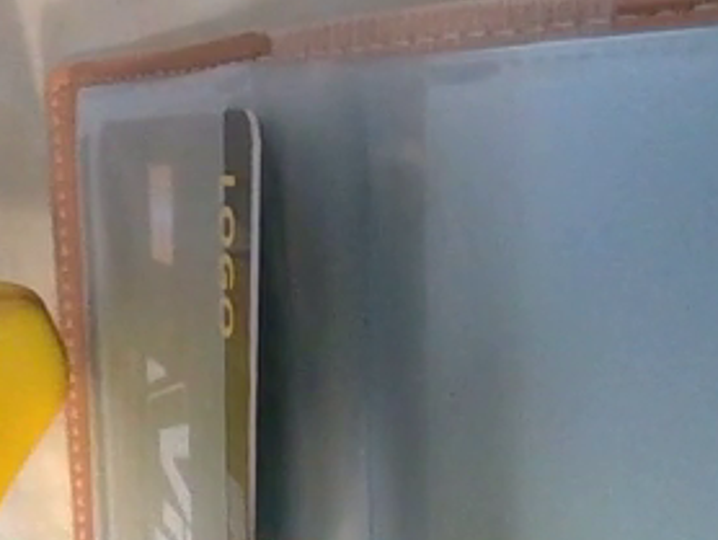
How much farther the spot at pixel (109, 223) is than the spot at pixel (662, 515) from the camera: 56 millimetres.
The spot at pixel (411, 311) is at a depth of 108 millimetres.
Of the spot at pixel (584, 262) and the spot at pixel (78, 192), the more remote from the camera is the spot at pixel (78, 192).
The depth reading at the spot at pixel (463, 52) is 105 millimetres.
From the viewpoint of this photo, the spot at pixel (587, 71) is 95 millimetres away.
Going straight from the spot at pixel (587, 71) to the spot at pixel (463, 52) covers 14 millimetres.
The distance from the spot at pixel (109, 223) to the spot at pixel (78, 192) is 13 millimetres.
